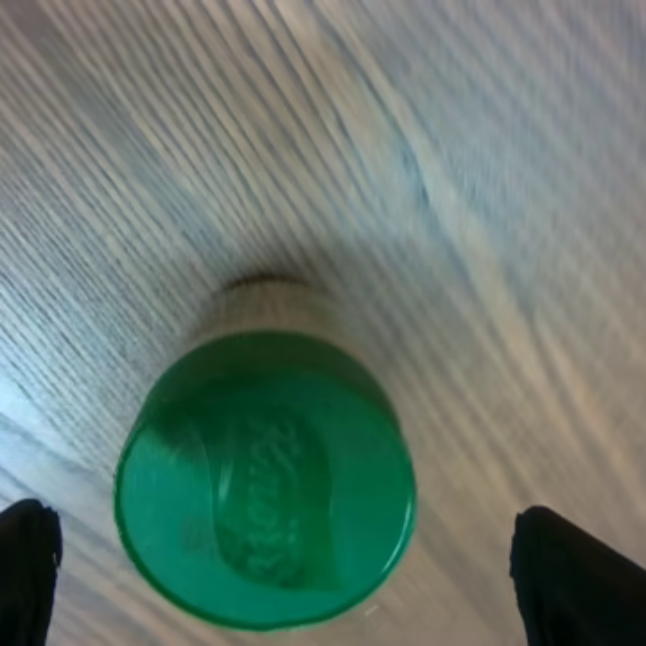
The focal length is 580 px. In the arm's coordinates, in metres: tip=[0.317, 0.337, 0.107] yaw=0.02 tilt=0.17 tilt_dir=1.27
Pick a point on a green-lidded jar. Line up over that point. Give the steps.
Green-lidded jar: pixel (264, 492)
Spot straight below the gripper: (292, 462)
Offset right in the image ≈ -0.005 m
Offset up in the image ≈ -0.007 m
Image right, in the arm's axes = (cos(yaw), sin(yaw)) = (cos(0.02), sin(0.02)) = (1.000, 0.020)
Image up, in the arm's axes = (-sin(yaw), cos(yaw)) = (-0.020, 1.000)
Move = offset right × image right + offset up × image up = -0.005 × (1.000, 0.020) + (-0.007) × (-0.020, 1.000) = (-0.005, -0.007) m
New position = tip + move = (0.317, 0.337) + (-0.005, -0.007) = (0.312, 0.330) m
Length of the move = √((-0.005)² + (-0.007)²) = 0.009 m
Lined up to begin with (within 0.02 m)? 0.009 < 0.02, so yes
